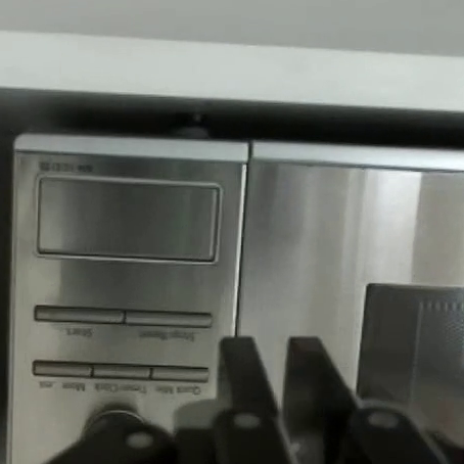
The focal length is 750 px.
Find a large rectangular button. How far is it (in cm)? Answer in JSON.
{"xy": [106, 369], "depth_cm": 28.3}
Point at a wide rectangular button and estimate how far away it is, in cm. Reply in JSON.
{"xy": [42, 367], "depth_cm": 28.2}
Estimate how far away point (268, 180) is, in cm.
27.5
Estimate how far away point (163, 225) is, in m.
0.275
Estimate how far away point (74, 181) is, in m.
0.271
